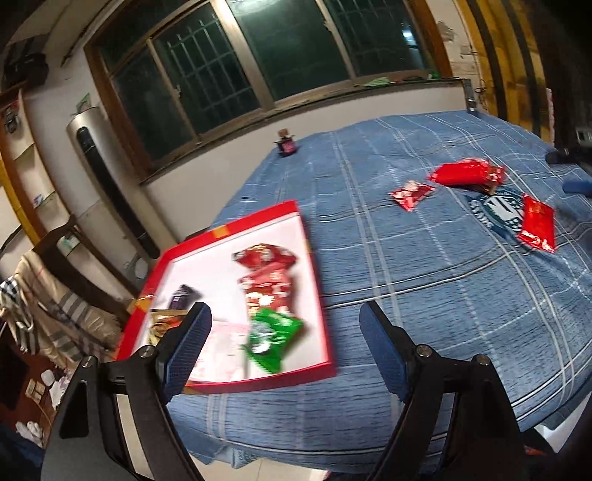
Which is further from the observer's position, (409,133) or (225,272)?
(409,133)

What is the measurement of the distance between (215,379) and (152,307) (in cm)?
20.1

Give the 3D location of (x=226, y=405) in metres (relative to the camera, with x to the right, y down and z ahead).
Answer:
(-0.052, 0.144, 0.159)

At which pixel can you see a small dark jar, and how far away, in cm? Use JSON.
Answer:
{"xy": [285, 144], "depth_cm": 70.1}

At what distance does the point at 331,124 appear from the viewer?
1.322 m

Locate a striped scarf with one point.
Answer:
(48, 315)

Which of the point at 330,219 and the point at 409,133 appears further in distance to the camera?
the point at 409,133

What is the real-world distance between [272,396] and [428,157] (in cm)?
46.6

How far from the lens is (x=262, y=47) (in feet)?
3.763

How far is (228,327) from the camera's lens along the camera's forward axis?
0.209 metres

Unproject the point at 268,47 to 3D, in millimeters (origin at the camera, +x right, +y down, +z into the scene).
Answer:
(-114, -1349, 1140)

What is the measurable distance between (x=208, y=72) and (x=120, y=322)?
177.4 centimetres

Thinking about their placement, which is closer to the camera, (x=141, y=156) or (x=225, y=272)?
(x=225, y=272)

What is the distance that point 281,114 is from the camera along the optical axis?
1339 millimetres

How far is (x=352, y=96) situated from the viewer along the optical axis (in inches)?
46.98

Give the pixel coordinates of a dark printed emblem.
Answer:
(496, 211)

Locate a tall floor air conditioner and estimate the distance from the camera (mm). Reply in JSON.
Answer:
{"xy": [107, 184], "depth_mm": 1353}

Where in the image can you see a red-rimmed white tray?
(303,271)

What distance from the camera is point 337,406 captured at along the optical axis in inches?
5.22

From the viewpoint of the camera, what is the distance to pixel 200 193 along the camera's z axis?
5.879 feet

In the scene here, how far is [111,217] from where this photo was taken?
1.595 metres

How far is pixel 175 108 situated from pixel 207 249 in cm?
171.7
